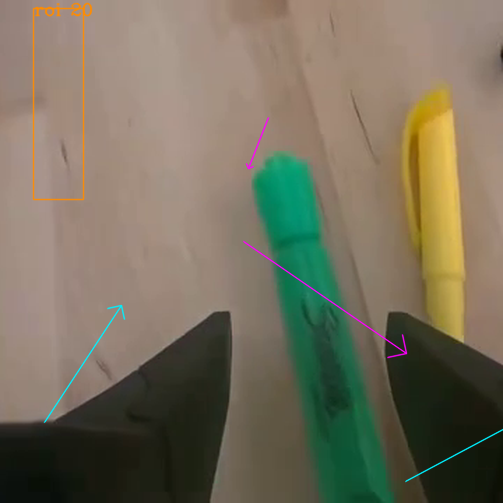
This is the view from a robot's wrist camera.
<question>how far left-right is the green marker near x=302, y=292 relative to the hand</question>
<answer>0.2cm left</answer>
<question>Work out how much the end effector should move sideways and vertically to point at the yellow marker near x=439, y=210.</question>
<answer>3.9cm right / 2.1cm up</answer>
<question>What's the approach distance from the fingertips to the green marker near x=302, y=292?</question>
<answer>1.5cm</answer>
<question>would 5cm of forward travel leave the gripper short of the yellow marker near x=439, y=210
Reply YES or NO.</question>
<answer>NO</answer>
